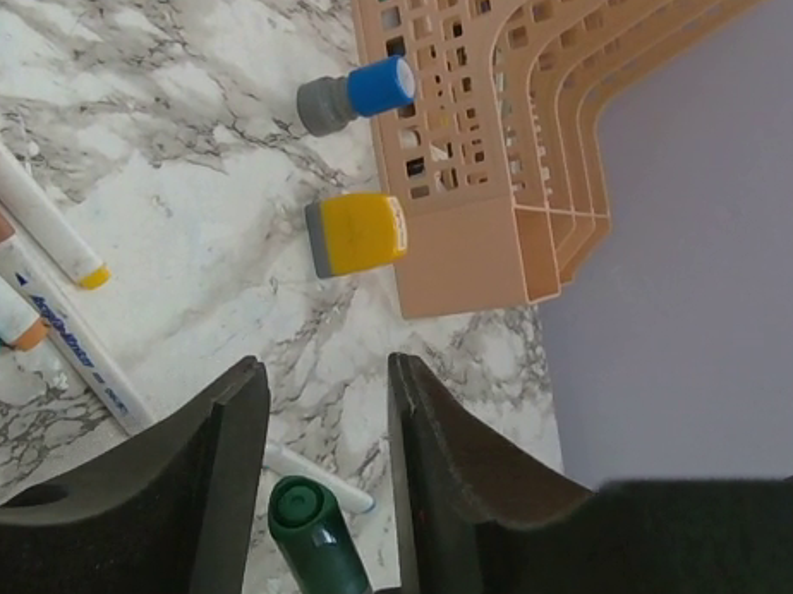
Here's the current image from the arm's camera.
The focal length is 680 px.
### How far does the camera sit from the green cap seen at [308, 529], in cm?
about 11.2 centimeters

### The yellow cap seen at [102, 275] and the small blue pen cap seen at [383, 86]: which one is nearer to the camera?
the yellow cap

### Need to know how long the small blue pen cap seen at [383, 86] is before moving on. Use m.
about 0.038 meters

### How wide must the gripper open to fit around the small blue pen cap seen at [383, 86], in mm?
about 26 millimeters

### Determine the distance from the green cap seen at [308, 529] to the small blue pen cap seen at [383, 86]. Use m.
about 0.294 meters

